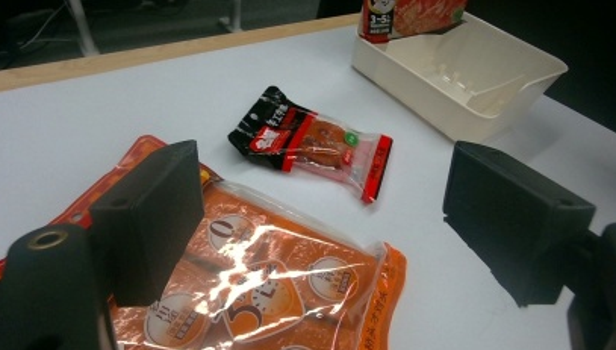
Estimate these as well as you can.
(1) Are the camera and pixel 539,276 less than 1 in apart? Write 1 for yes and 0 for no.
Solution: 0
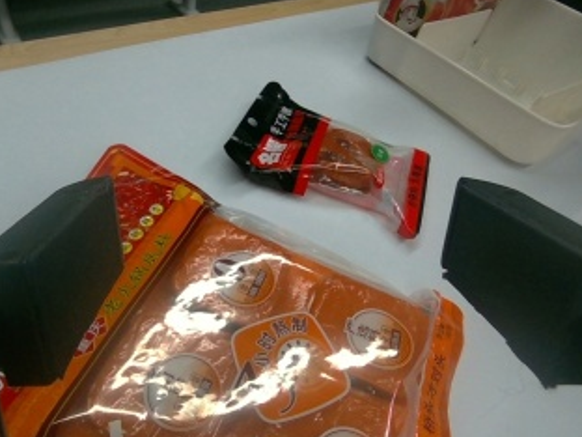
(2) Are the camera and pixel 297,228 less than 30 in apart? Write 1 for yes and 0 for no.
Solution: 1
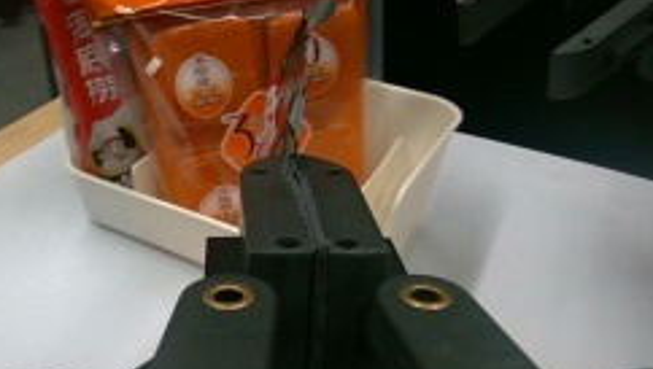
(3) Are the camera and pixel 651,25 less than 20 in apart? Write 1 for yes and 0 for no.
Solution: 1
